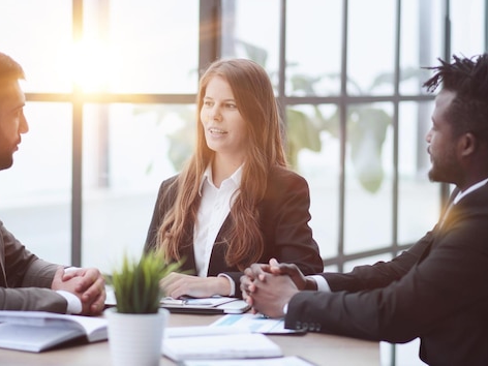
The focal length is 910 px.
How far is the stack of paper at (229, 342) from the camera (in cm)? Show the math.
Edges: (162, 350), (278, 345)
True size ≈ 24.3 cm
Size in the image = √((278 − 162)² + (350 − 345)²) = 116 px
Depth = focal length × true size ÷ size in the image = 910 × 24.3 ÷ 116 = 190.6 cm
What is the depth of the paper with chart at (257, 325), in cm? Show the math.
Edges: (217, 319), (305, 333)
True size ≈ 21.5 cm
Size in the image = √((305 − 217)² + (333 − 319)²) = 89 px
Depth = focal length × true size ÷ size in the image = 910 × 21.5 ÷ 89 = 219.8 cm
